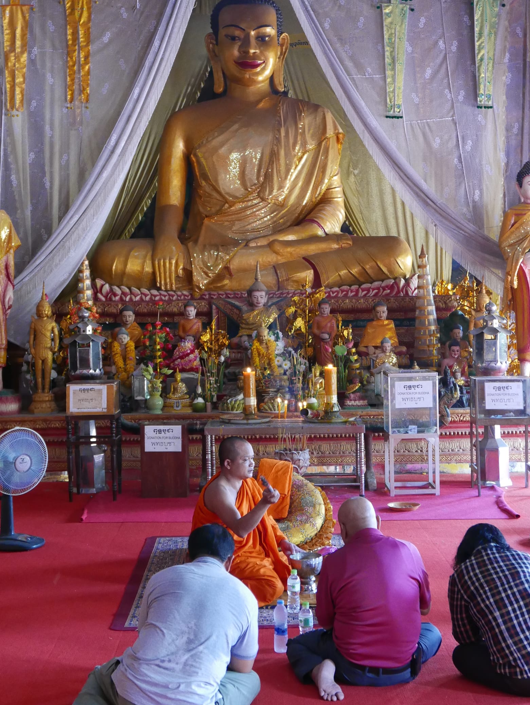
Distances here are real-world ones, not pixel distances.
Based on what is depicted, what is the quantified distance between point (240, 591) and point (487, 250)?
5898mm

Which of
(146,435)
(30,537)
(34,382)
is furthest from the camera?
(34,382)

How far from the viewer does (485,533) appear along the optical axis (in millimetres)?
3593

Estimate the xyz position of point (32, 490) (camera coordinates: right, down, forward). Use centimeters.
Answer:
(-192, 114, 747)

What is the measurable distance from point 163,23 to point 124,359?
3249 mm

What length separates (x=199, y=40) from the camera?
35.4 ft

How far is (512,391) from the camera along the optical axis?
23.4ft

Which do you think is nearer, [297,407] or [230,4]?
[297,407]

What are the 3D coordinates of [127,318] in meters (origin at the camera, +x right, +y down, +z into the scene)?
(-1.32, -0.33, 8.72)

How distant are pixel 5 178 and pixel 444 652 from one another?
646cm

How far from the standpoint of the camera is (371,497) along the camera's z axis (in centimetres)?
691

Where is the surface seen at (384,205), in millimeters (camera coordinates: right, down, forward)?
(1403, -1724, 10607)

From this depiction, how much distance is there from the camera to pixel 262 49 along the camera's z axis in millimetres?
10134

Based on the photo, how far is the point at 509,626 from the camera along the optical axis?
135 inches

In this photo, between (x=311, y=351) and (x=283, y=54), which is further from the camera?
(x=283, y=54)

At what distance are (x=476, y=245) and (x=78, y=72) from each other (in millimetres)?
4216

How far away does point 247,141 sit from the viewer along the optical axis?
399 inches

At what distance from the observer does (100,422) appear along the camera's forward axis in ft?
26.0

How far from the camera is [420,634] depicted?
12.4 ft

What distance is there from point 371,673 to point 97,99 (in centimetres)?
672

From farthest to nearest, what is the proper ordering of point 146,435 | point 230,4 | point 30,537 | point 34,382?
point 230,4 > point 34,382 > point 146,435 > point 30,537

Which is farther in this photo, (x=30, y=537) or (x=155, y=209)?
(x=155, y=209)

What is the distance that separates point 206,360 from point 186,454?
1.78m
